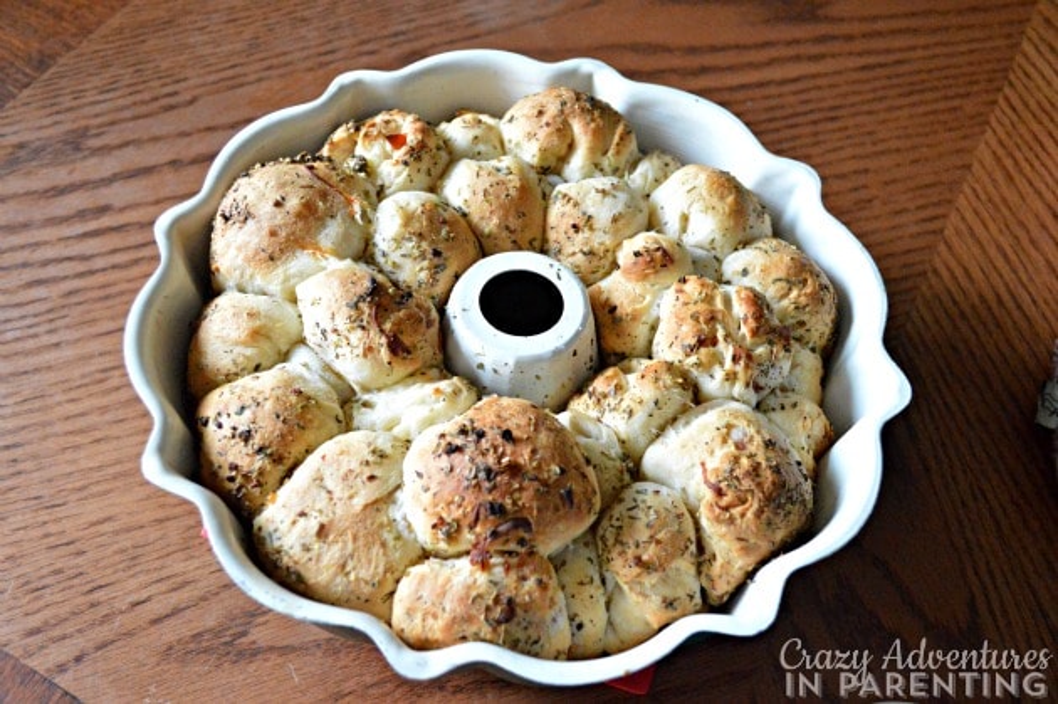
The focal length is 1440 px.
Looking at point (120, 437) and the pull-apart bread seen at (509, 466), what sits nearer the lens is the pull-apart bread seen at (509, 466).
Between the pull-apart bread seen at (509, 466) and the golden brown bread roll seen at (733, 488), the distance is 7 centimeters.
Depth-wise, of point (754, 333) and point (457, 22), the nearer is point (754, 333).
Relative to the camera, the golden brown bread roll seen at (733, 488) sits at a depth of 45 centimeters.
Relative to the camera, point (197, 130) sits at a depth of 63 centimeters.
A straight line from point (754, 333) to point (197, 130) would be 28 centimeters long.
